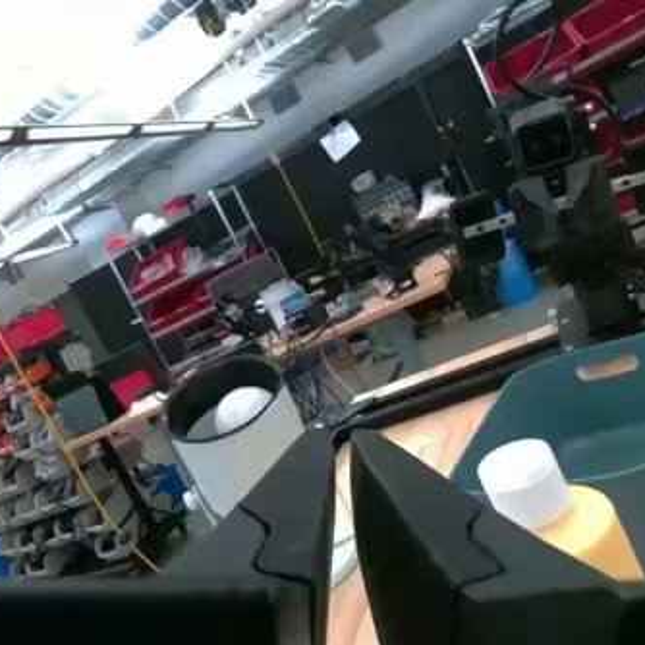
(1) Please tell me if, in the camera image, the end effector must shift up or down to be aimed at the white cap at (526, 489).
Options: up | down
Solution: down
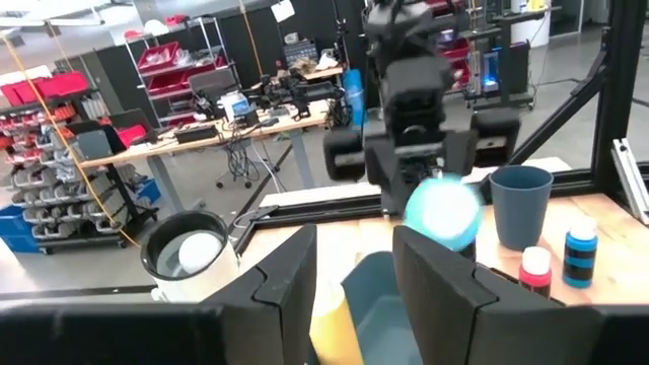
(2) Please tell me if, in the camera image, the end effector must shift up or down to be aimed at the small paint bottle at (534, 270).
Options: up | down
Solution: down
